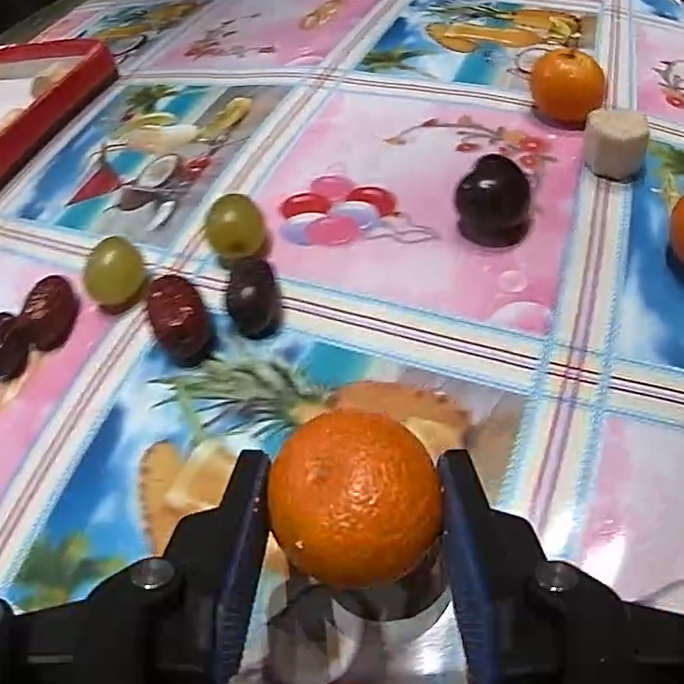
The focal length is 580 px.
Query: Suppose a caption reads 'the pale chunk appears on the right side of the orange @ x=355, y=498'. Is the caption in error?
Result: no
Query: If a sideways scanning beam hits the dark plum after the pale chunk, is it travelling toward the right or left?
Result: left
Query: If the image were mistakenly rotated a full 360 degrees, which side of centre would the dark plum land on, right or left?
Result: right
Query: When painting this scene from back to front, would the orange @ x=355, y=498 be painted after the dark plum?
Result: yes
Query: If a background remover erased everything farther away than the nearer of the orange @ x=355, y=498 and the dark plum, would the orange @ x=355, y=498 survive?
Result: yes
